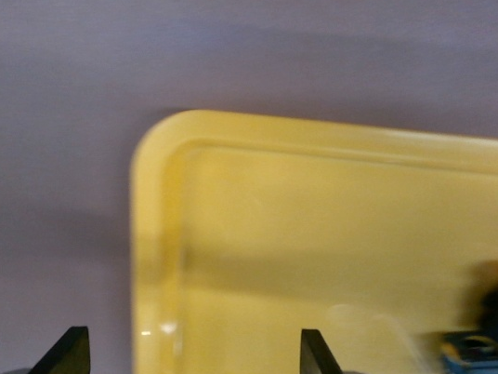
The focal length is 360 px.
Query: lateral delta fingertips to the black-bodied button
Report lengths in cm. Reply in plain English.
Result: Approximately 18.1 centimetres right.
Query: What is the depth gap between the gripper fingertips and the black-bodied button, along the approach direction only (cm)? Reply in plain English.
Result: Something like 6.1 centimetres.
